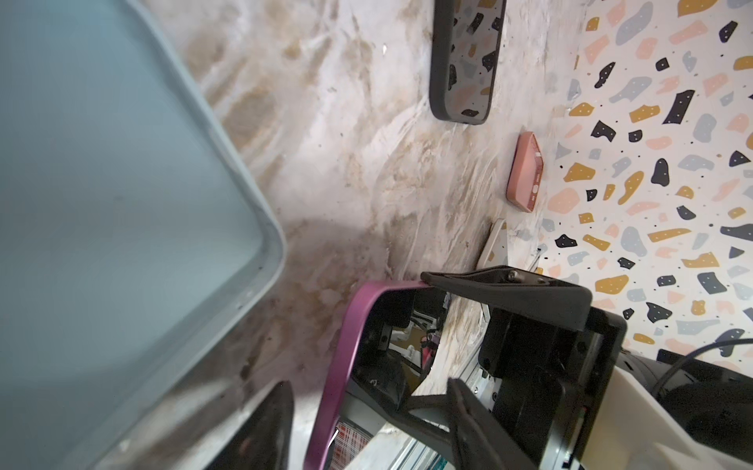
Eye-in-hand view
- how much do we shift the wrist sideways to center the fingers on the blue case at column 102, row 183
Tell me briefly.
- Probably 0.058 metres to the left.
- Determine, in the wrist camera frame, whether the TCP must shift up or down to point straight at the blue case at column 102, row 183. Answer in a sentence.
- Go up.
